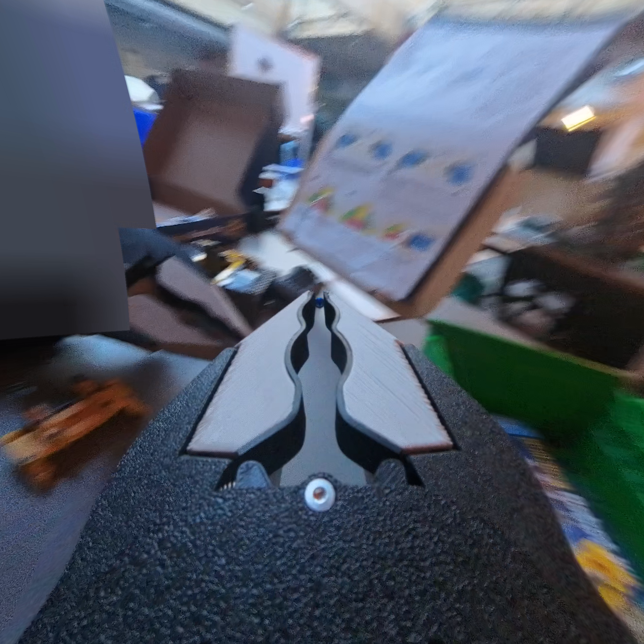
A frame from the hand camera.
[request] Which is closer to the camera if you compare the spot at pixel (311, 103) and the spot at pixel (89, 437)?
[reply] spot at pixel (89, 437)
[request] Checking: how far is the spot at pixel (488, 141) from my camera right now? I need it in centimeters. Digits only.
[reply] 34.6
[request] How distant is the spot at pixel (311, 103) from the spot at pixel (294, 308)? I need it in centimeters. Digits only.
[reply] 357.2
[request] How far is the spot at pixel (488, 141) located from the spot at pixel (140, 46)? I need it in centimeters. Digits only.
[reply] 743.5
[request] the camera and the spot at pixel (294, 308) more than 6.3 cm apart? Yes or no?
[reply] yes
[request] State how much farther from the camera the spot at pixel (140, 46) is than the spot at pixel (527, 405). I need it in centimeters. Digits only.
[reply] 456.7
